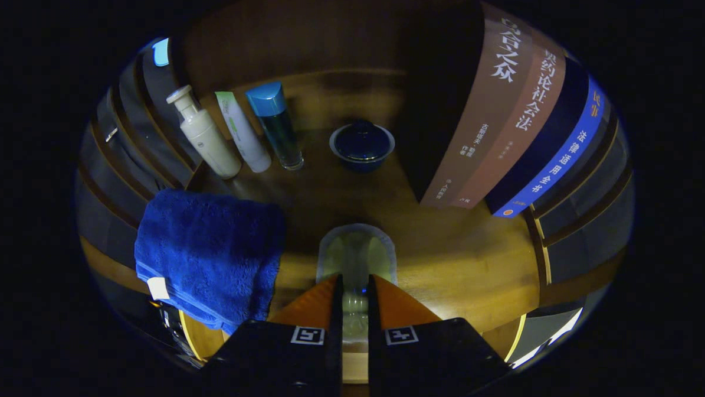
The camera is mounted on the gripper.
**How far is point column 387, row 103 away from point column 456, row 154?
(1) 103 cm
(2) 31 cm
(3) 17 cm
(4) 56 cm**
3

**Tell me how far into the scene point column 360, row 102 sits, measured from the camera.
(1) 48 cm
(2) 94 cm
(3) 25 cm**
3

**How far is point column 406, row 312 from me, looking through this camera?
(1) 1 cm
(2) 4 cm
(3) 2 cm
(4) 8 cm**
4

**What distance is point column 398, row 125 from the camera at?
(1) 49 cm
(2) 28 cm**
2

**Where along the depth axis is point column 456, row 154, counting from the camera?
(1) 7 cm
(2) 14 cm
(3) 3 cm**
2

